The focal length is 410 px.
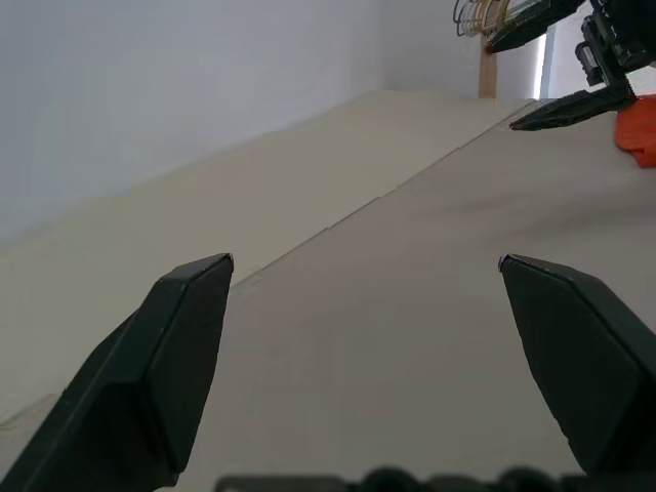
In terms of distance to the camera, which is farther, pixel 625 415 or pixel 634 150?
pixel 634 150

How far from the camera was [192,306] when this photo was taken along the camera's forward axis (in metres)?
0.076

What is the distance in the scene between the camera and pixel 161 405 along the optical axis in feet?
0.208

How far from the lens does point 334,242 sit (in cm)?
42.4

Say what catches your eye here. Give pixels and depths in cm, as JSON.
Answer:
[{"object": "shorts", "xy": [638, 138], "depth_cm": 49.4}]

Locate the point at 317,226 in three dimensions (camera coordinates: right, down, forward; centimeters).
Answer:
(-1.4, -2.2, 46.3)

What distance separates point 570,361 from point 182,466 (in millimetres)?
74

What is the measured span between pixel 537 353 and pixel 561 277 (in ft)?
0.062

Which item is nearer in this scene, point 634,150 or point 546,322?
point 546,322

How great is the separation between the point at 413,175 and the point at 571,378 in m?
0.491

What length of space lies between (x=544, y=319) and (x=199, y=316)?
7.1 centimetres

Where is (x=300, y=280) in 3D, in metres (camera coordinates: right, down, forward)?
(-0.026, 0.032, 0.371)

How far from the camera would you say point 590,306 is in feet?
0.232

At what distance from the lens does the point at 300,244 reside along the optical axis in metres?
0.430

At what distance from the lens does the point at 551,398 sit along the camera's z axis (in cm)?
8.2

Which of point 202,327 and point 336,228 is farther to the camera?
point 336,228

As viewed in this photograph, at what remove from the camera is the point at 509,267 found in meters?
0.100

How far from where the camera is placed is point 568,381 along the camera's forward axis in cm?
7.6
